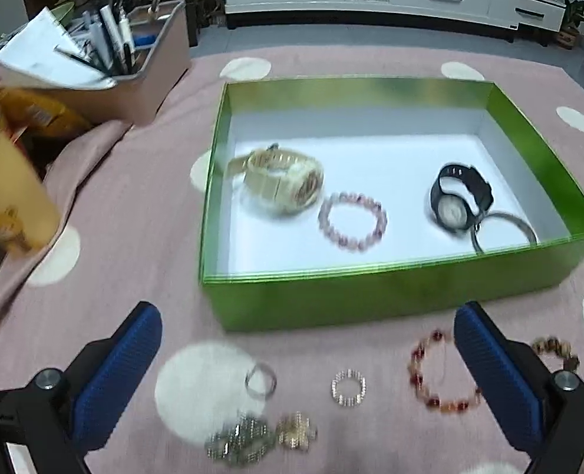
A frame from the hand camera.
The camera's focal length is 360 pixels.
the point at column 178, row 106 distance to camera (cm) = 40.9
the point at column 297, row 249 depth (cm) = 27.7
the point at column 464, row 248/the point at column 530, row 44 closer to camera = point at column 464, row 248
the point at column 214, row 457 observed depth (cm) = 18.6
